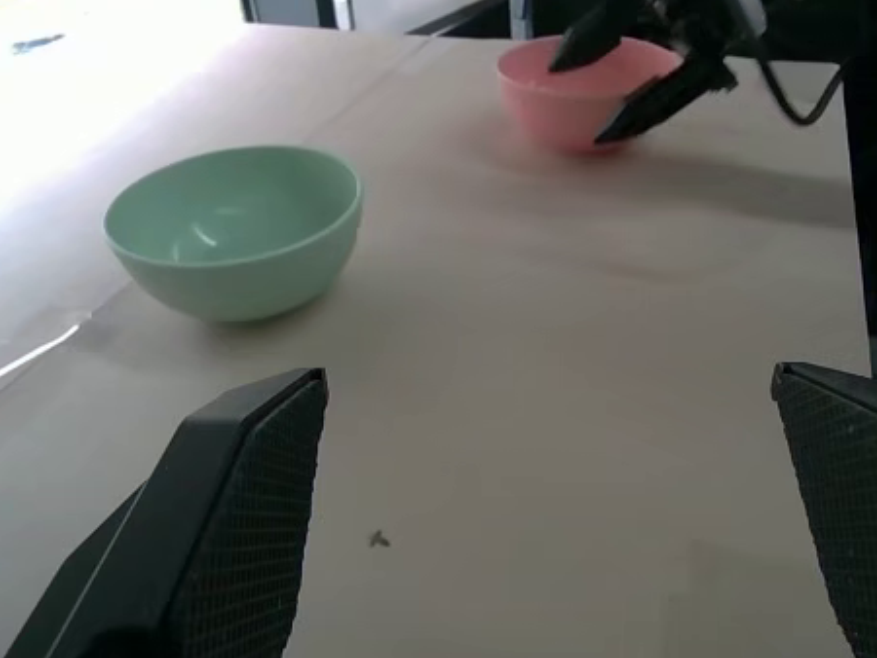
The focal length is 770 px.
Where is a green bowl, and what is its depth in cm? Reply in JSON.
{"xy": [234, 230], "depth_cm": 43.4}
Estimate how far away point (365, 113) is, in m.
0.616
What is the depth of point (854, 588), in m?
0.082
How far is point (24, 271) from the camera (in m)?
0.444
